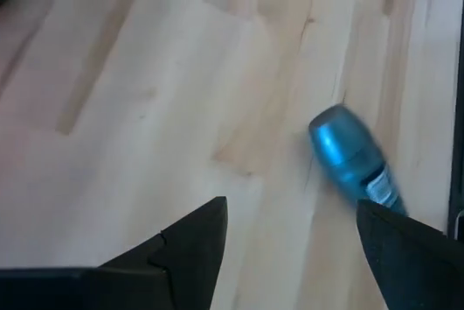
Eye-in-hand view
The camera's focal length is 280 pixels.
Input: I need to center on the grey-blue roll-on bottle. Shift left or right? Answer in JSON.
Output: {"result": "right"}
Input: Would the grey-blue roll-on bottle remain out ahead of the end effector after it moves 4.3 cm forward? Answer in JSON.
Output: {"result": true}
